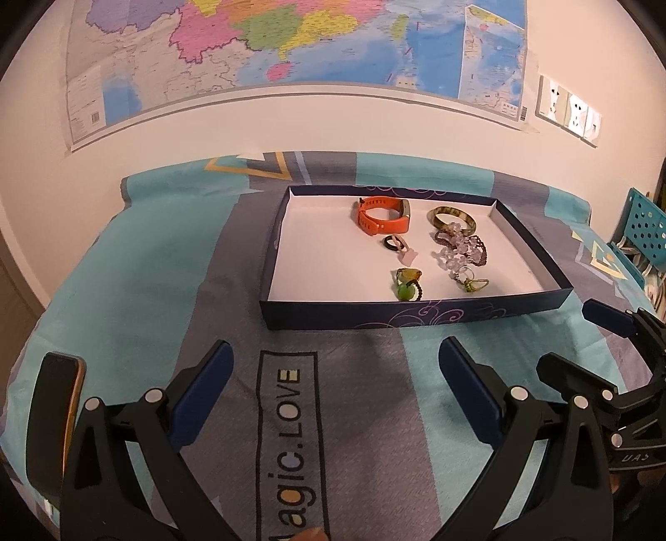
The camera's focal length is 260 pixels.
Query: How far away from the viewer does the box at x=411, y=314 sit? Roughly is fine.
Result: 7in.
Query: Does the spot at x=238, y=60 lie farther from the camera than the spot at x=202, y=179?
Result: Nope.
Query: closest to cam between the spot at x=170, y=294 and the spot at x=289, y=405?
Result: The spot at x=289, y=405.
